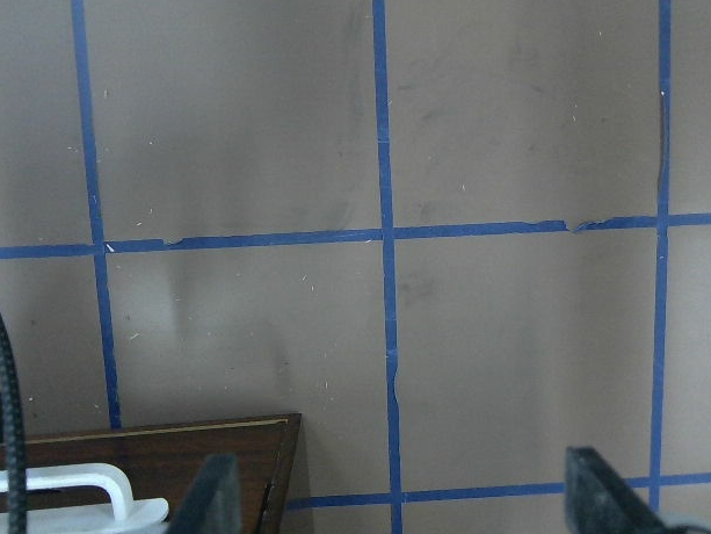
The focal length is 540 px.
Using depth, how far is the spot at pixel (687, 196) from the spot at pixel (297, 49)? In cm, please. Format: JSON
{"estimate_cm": 35.4}
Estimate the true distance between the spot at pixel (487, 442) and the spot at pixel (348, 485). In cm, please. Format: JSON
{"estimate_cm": 13.1}
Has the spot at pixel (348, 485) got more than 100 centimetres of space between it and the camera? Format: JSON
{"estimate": false}
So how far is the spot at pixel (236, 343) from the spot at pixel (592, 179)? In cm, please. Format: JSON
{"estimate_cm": 33.6}
